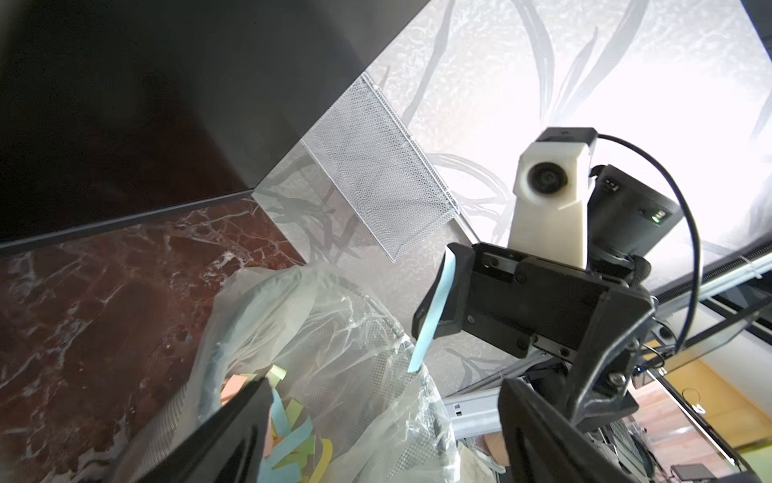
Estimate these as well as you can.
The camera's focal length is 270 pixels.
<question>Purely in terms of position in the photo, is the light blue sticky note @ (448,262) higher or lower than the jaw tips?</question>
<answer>higher</answer>
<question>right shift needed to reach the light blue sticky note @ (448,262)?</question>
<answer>yes</answer>
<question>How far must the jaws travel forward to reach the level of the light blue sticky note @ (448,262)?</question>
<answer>around 3.9 in</answer>
